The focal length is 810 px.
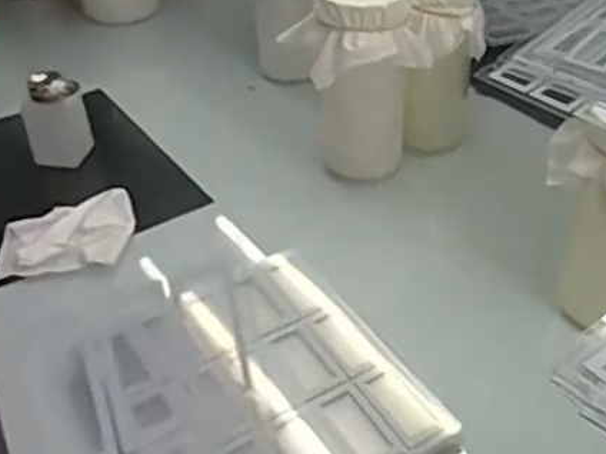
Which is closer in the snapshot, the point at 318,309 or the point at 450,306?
the point at 318,309

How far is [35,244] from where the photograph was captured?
2.880 feet

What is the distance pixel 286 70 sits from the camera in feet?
3.709

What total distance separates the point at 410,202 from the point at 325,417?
433mm

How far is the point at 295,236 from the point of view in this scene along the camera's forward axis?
3.250ft

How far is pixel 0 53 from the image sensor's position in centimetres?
132.6

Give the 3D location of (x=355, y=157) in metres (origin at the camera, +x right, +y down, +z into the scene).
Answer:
(0.059, -0.078, 0.916)

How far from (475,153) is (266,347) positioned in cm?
44.0

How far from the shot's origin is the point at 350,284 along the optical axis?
1.026 meters

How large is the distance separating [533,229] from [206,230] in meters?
0.420

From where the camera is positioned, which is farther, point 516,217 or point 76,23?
point 76,23

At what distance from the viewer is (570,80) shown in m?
0.677

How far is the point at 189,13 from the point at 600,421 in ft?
3.539

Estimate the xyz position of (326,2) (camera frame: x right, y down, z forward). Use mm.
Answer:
(25, -231, 833)

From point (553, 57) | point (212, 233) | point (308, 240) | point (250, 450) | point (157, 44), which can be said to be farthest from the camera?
point (157, 44)

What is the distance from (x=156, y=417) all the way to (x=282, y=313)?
152 mm

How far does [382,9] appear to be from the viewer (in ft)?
2.686

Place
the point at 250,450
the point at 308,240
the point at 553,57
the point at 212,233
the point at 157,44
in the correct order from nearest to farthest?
the point at 250,450 → the point at 553,57 → the point at 212,233 → the point at 308,240 → the point at 157,44

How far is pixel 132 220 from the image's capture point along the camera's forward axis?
909mm

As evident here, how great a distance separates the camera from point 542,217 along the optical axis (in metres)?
1.021

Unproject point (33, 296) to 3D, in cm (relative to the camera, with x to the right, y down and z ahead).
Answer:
(-24.4, 6.3, 76.3)

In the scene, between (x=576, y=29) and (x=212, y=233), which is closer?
(x=576, y=29)

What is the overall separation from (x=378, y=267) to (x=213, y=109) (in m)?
0.312
